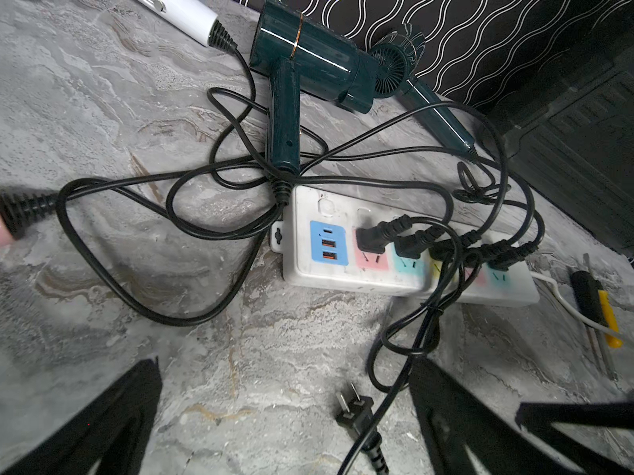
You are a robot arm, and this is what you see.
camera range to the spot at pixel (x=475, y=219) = 394 millimetres
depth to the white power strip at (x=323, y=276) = 209 millimetres
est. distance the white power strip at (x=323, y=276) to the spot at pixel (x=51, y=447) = 168 millimetres
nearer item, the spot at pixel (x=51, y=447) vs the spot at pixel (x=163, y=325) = The spot at pixel (x=51, y=447)
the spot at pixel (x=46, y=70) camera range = 190 millimetres
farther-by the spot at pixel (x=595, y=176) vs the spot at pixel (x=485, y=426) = 380 millimetres
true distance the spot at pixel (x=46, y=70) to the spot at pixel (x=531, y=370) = 545 millimetres
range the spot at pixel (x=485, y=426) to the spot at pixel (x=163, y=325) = 176 millimetres
